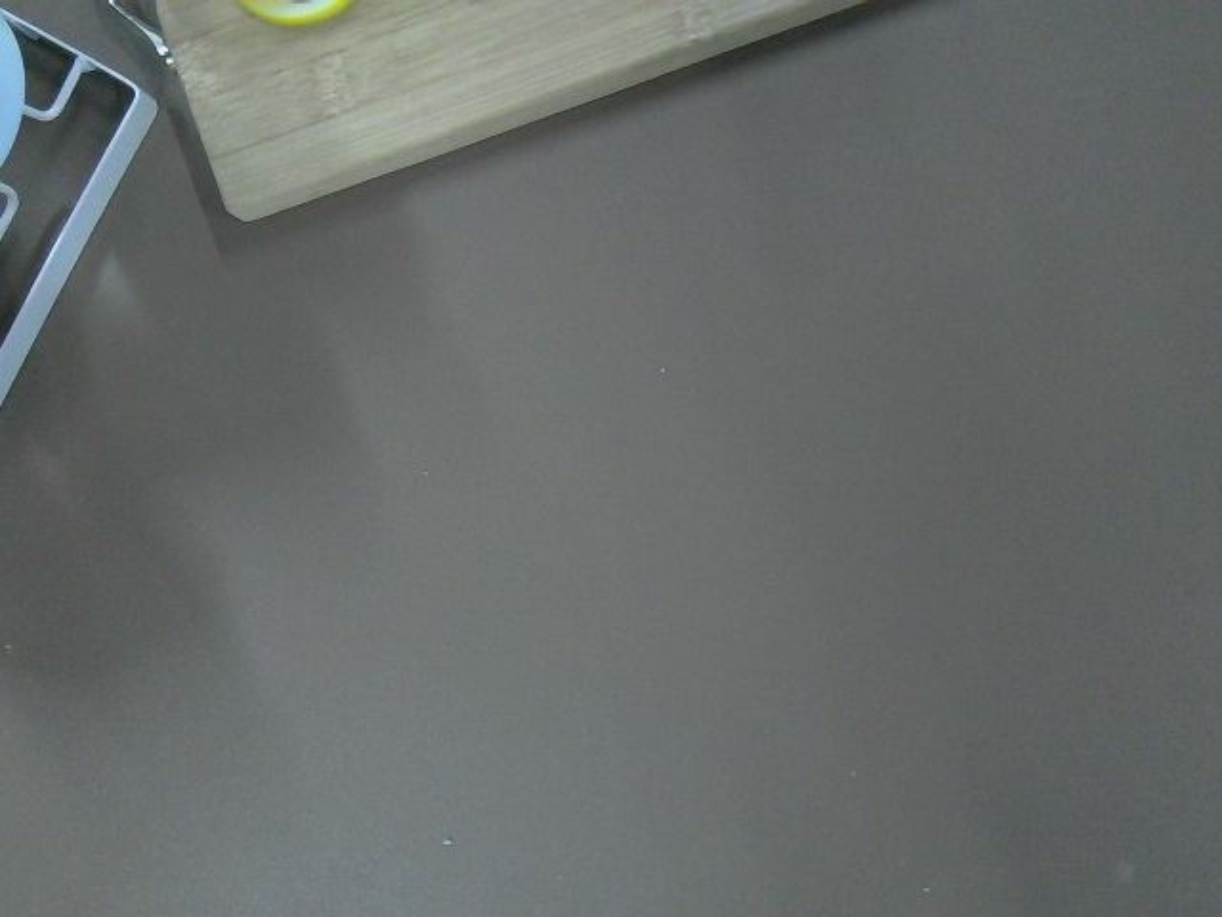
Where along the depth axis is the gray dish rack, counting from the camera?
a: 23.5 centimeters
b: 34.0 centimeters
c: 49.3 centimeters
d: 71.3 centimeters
b

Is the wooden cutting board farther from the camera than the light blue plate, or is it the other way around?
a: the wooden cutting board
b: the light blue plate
a

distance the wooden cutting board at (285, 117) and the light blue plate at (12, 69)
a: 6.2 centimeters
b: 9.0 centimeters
b

